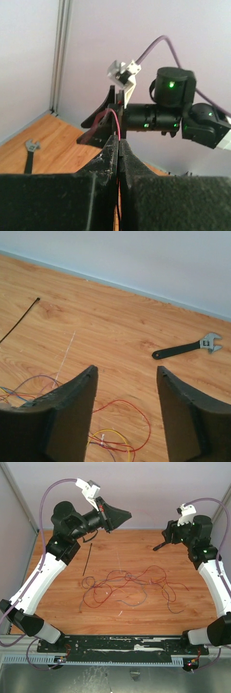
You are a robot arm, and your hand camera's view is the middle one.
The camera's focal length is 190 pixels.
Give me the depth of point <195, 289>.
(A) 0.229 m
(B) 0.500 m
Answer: (B) 0.500 m
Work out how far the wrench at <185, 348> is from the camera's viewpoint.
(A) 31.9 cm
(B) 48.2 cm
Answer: (B) 48.2 cm
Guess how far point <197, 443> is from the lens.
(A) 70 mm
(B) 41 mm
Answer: (A) 70 mm
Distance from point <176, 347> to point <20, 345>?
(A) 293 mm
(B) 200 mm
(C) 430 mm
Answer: (C) 430 mm
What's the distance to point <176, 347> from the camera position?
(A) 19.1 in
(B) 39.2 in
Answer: (A) 19.1 in
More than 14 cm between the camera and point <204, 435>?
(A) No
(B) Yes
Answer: (A) No
